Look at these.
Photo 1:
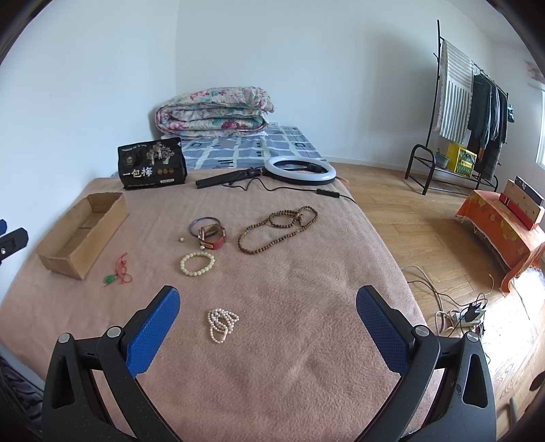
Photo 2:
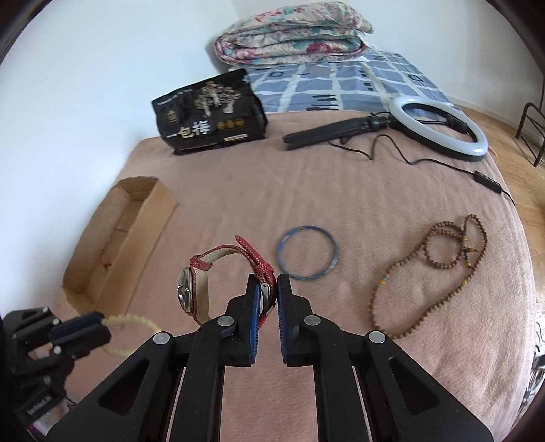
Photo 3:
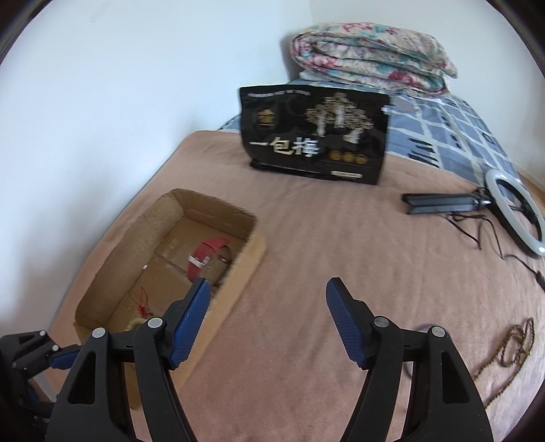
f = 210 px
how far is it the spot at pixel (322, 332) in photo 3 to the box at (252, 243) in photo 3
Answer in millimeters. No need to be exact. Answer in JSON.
{"result_mm": 122}
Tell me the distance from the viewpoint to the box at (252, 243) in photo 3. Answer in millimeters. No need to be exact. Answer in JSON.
{"result_mm": 219}
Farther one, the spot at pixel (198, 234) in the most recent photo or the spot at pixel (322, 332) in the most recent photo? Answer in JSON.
{"result": "spot at pixel (198, 234) in the most recent photo"}
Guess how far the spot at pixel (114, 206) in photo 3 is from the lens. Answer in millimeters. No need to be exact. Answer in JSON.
{"result_mm": 379}
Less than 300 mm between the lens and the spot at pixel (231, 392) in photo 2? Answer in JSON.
{"result": true}
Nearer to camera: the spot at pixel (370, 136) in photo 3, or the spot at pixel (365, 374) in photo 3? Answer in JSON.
{"result": "spot at pixel (365, 374) in photo 3"}
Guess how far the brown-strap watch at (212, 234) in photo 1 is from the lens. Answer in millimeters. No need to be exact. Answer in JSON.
{"result_mm": 432}
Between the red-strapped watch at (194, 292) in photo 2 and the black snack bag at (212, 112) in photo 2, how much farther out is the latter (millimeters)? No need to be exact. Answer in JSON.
{"result_mm": 248}
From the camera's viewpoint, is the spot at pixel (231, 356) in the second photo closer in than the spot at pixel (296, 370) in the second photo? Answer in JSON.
{"result": true}
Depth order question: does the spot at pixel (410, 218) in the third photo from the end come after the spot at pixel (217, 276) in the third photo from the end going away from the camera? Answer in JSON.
{"result": true}
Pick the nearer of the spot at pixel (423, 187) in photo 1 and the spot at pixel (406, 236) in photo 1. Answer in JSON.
{"result": "spot at pixel (406, 236) in photo 1"}
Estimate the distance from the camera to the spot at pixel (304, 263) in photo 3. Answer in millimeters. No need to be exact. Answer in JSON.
{"result_mm": 254}
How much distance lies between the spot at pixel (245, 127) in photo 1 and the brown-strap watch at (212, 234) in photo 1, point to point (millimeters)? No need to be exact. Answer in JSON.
{"result_mm": 988}
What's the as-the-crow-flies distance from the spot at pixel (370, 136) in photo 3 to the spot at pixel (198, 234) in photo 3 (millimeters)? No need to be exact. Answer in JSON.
{"result_mm": 293}
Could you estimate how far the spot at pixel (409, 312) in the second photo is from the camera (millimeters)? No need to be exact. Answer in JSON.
{"result_mm": 168}
